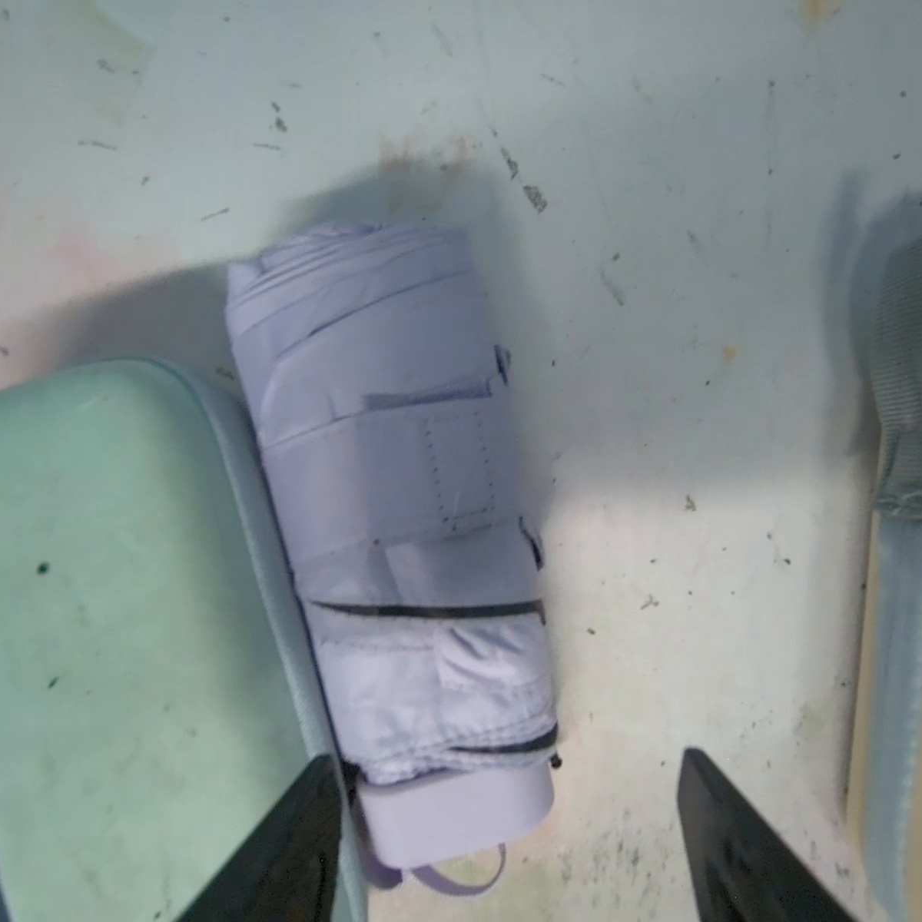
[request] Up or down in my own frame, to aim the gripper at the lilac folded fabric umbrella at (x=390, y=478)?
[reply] up
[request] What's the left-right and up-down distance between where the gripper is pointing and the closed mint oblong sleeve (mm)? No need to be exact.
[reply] left by 95; up by 19
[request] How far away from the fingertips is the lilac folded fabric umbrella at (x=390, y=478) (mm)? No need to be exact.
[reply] 66
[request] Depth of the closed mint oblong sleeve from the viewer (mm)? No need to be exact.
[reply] 119
